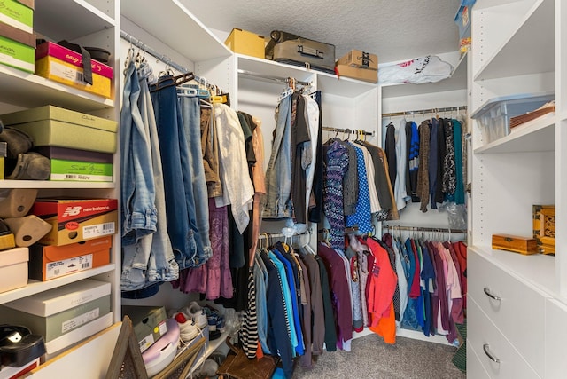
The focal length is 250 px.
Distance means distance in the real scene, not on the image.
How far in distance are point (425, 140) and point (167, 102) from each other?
196cm

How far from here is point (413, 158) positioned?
214cm

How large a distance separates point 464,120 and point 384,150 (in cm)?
68

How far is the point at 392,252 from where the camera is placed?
2086 millimetres

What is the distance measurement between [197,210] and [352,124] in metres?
1.91

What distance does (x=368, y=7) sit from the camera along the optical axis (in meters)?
1.70

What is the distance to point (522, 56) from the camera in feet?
3.32

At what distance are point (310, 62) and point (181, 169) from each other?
4.67 ft

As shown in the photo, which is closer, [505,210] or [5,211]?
[5,211]

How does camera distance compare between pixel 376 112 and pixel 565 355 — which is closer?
pixel 565 355

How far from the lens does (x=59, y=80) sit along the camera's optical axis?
0.74 m

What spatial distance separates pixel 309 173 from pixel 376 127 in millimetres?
1009

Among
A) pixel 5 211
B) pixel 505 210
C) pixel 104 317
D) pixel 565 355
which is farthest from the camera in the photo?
pixel 505 210

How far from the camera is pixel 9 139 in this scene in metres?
0.68

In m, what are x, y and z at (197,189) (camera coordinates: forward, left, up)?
(1.12, 0.38, 0.00)

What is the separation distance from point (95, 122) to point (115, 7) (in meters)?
0.44

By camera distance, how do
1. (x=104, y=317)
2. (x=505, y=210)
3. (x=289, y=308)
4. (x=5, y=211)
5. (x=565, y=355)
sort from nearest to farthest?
1. (x=565, y=355)
2. (x=5, y=211)
3. (x=104, y=317)
4. (x=505, y=210)
5. (x=289, y=308)

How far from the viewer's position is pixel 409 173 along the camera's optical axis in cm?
215

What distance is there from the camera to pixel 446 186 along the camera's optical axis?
1.99 m

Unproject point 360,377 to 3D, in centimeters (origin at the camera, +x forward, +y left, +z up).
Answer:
(174, -53, -130)

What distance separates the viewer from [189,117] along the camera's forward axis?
45.4 inches

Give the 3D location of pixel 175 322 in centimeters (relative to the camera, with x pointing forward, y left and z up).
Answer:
(122, 52, -65)
